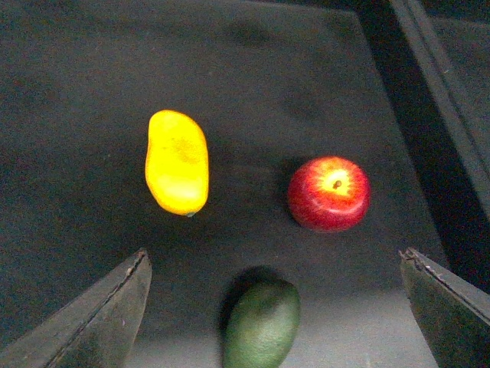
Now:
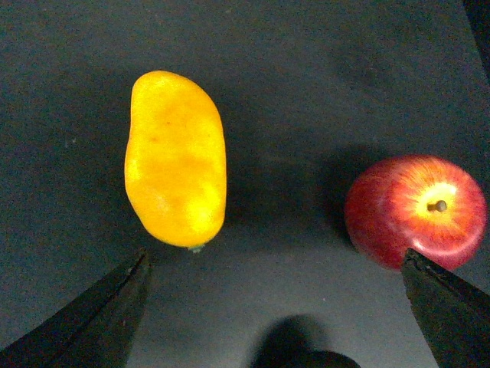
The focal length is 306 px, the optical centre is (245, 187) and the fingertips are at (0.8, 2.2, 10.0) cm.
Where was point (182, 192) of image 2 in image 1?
[180, 177]
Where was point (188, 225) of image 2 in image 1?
[185, 197]
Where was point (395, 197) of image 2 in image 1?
[310, 179]
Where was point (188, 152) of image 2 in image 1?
[184, 155]
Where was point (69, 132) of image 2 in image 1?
[105, 150]
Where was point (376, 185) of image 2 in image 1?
[301, 174]
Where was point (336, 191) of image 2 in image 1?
[284, 184]
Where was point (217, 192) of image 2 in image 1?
[202, 177]
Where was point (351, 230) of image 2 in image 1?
[290, 205]
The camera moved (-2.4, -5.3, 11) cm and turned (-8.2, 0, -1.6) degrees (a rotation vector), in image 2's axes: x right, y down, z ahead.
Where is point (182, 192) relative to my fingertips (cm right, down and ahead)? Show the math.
Match in image 1: (180, 177)
Lens distortion: small
Without the rotation = (180, 177) rotated by (8.2, 0, 1.6) degrees = (180, 131)
Parallax in y = 131 - 192 = -61 px
Pixels from centre = 131 - 187 = -56 px
Depth = (focal length · move down - pixels from centre · move ahead) / parallax = (306 · (-5.3) - (-56) · 11) / (-61) = (-1621.8 - (-616)) / (-61) = -1005.8 / (-61) = 16.5 cm
Right of the camera = (x - centre x) · depth / focal length = (182 - 245) · 16.5 / 306 = -3.4 cm
Down from the camera = (y - centre y) · depth / focal length = (192 - 187) · 16.5 / 306 = 0.3 cm
From the fingertips = (right, down, depth) - fingertips = (-3.4, 0.3, 16.5) - (0.8, 2.2, 10.0) = (-4.2, -1.9, 6.5) cm
Would closing now pinch that exact spot? no
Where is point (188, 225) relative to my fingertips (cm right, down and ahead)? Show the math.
Match in image 1: (185, 197)
Lens distortion: small
Without the rotation = (185, 197) rotated by (8.2, 0, 1.6) degrees = (185, 151)
Parallax in y = 151 - 225 = -74 px
Pixels from centre = 151 - 187 = -36 px
Depth = (focal length · move down - pixels from centre · move ahead) / parallax = (306 · (-5.3) - (-36) · 11) / (-74) = (-1621.8 - (-396)) / (-74) = -1225.8 / (-74) = 16.6 cm
Right of the camera = (x - centre x) · depth / focal length = (188 - 245) · 16.6 / 306 = -3.1 cm
Down from the camera = (y - centre y) · depth / focal length = (225 - 187) · 16.6 / 306 = 2.1 cm
From the fingertips = (right, down, depth) - fingertips = (-3.1, 2.1, 16.6) - (0.8, 2.2, 10.0) = (-3.9, -0.1, 6.6) cm
Would closing now pinch that exact spot? no
